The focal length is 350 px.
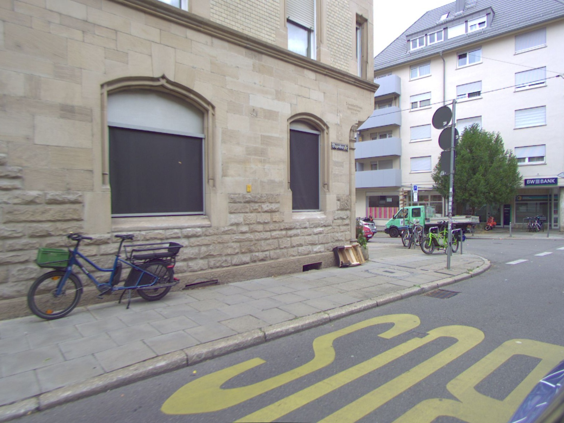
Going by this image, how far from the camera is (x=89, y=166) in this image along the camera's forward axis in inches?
204

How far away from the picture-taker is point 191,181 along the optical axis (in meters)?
6.57

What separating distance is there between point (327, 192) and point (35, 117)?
6.24 meters

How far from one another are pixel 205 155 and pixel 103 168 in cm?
193

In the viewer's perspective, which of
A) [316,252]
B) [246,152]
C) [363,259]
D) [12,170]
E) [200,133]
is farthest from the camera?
[363,259]

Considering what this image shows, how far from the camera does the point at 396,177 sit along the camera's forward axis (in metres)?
33.5

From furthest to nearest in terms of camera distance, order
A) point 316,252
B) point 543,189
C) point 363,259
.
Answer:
point 543,189 → point 363,259 → point 316,252

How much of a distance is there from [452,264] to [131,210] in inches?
301

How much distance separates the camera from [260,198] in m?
7.41

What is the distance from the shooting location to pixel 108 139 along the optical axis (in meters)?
5.43

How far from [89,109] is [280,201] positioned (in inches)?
162

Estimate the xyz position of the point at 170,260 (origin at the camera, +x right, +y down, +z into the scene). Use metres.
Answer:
(-1.80, 0.75, 5.56)

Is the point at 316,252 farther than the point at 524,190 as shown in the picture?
No

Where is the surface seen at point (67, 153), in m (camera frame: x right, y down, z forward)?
(-3.13, -0.81, 4.99)

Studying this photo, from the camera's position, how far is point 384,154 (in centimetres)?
3577

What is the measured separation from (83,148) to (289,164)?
427 centimetres

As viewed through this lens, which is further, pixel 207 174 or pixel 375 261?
pixel 375 261

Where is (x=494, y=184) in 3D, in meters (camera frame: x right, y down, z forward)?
(15.05, -1.84, 25.35)

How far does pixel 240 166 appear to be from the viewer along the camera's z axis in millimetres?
7061

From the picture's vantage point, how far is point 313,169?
8.83 meters

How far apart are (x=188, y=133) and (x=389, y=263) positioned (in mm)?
6087

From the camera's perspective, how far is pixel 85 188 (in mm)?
5175

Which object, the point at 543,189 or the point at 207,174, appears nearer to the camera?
the point at 207,174
